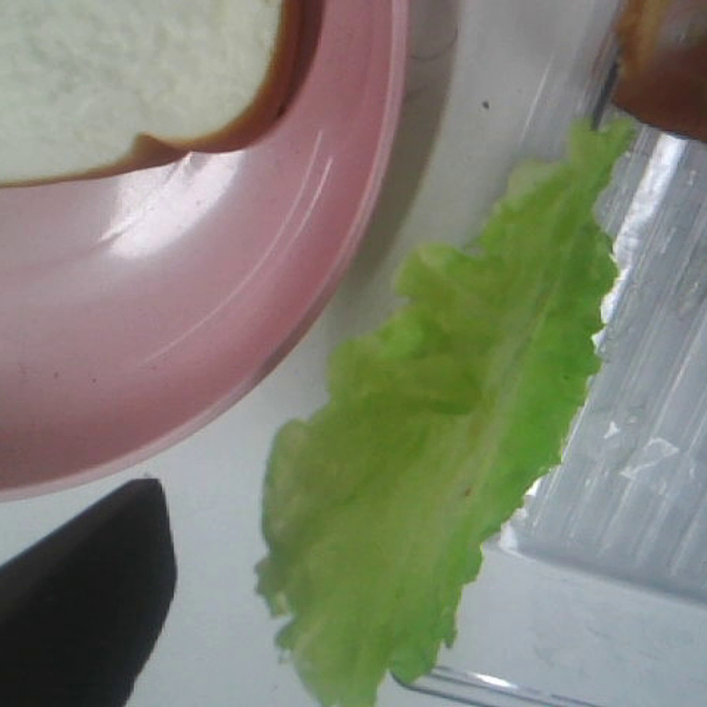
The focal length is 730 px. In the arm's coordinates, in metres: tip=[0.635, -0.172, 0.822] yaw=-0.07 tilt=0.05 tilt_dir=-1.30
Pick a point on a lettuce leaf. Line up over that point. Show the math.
Lettuce leaf: at (442, 444)
Going straight down, the gripper lands at: (441, 490)
Error right in the image ~ 0.000 m
Error up in the image ~ 0.009 m
Image right, in the arm's axes = (cos(yaw), sin(yaw)) = (cos(-0.07), sin(-0.07)) = (0.998, -0.070)
Image up, in the arm's axes = (-sin(yaw), cos(yaw)) = (0.070, 0.998)
Move = error right * image right + error up * image up = 0.000 * (0.998, -0.070) + 0.009 * (0.070, 0.998) = (0.001, 0.009) m
Target = tip + move = (0.635, -0.172) + (0.001, 0.009) = (0.636, -0.163) m
Distance to move = sqrt(0.001**2 + 0.009**2) = 0.009 m
Lined up to begin with (within 0.02 m)? 0.009 < 0.02, so yes
